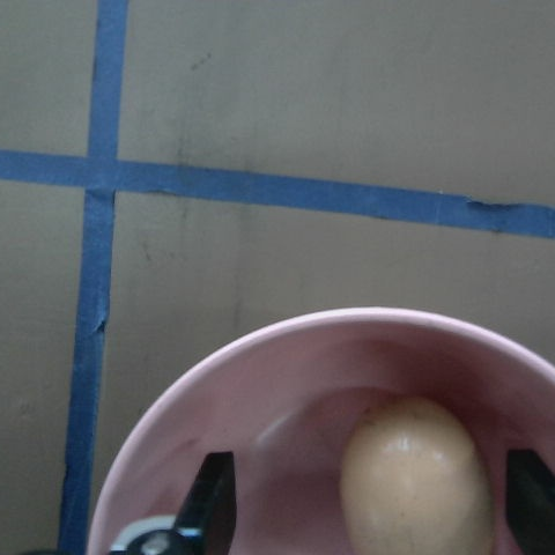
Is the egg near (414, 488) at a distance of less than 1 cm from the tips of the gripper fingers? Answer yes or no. No
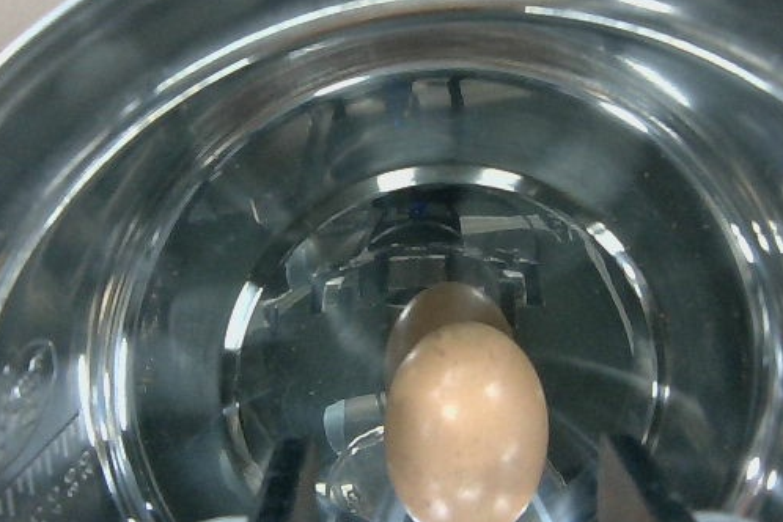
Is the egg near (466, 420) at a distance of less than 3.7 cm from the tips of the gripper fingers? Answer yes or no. Yes
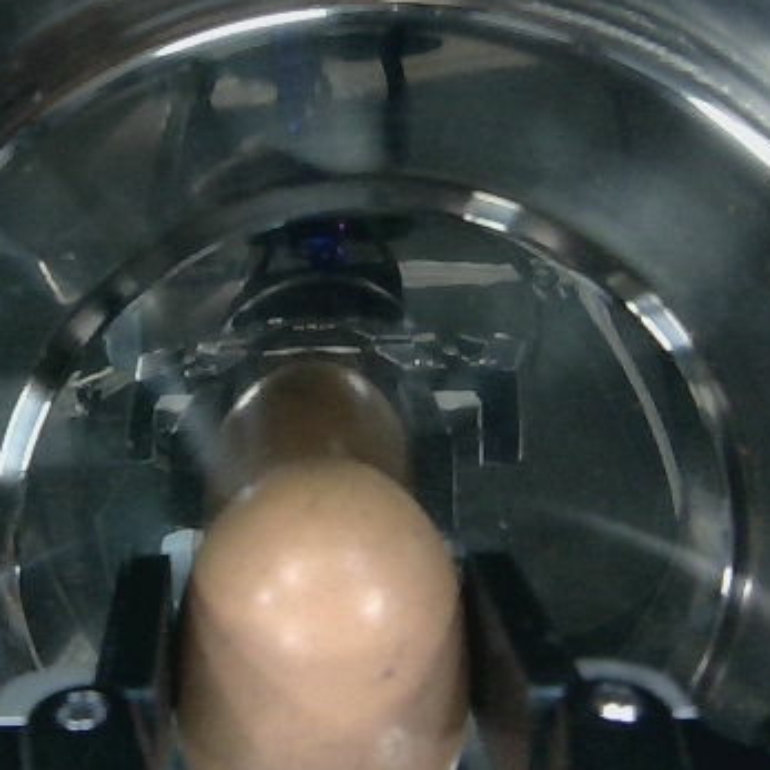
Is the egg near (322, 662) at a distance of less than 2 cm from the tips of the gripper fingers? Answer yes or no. No
